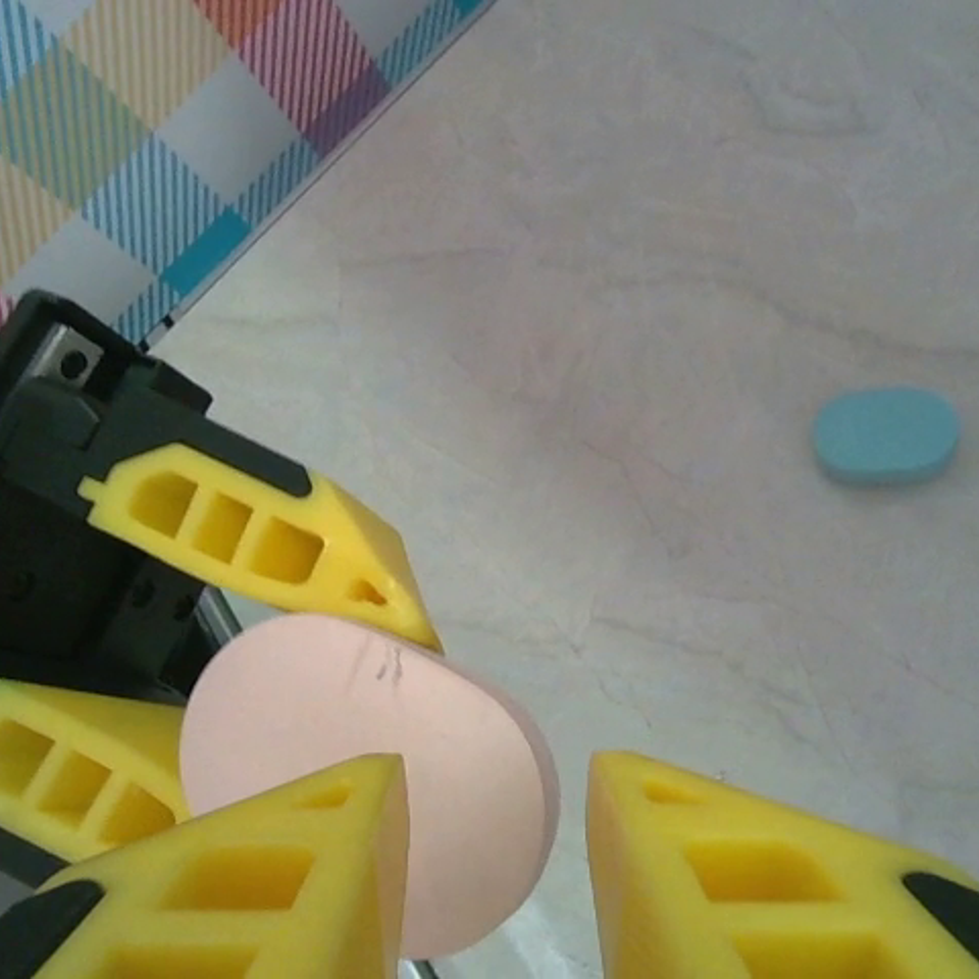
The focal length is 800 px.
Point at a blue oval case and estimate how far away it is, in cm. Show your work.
Position in the image: (884, 435)
Opposite edges: (887, 388), (887, 484)
Apparent size = 484 - 388 = 96 px
Physical size ~ 4.4 cm
Distance from the camera = focal length * physical size / apparent size = 800 * 4.4 / 96 = 36.7 cm
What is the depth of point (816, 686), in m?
0.351
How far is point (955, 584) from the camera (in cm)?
34.3
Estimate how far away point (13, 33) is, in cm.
52.1
